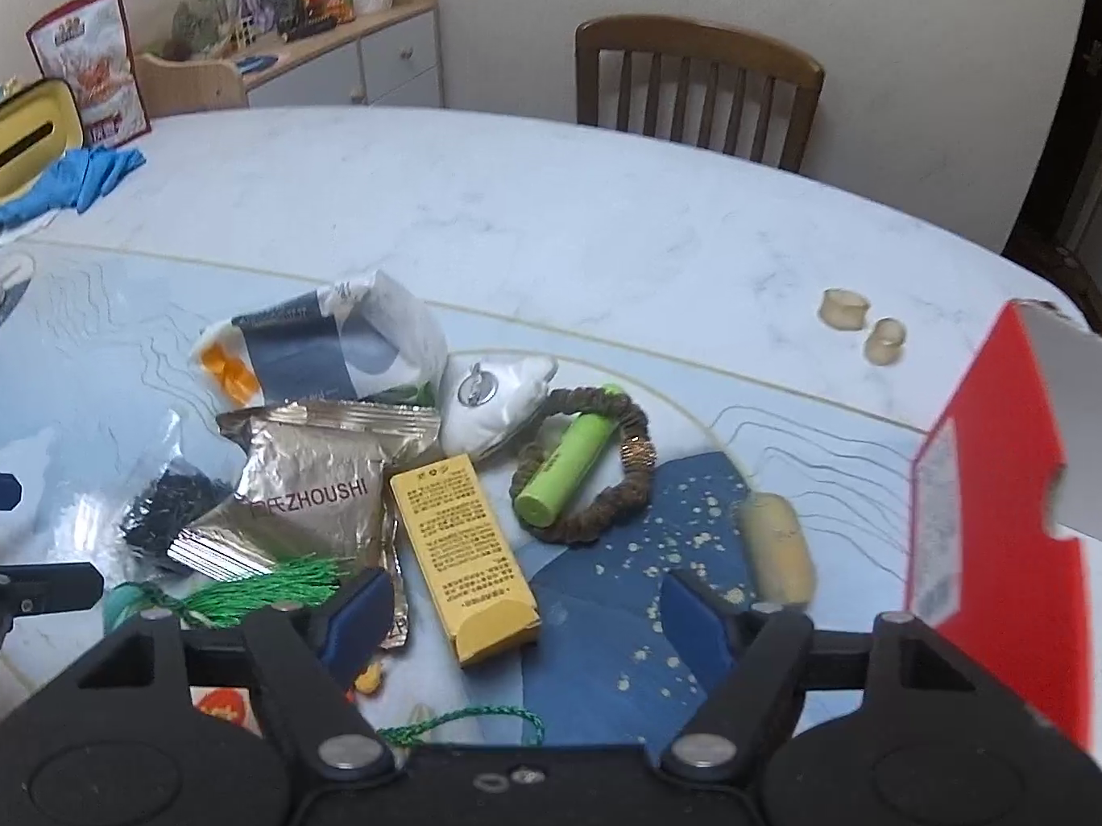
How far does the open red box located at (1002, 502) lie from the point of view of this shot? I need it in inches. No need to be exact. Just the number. 6
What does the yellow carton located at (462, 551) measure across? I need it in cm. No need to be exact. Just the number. 3
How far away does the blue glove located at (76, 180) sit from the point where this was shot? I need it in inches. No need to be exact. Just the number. 19
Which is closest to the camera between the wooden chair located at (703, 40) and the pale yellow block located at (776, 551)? pale yellow block
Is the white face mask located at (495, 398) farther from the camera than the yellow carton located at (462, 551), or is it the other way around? white face mask
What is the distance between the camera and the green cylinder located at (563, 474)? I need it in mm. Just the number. 236
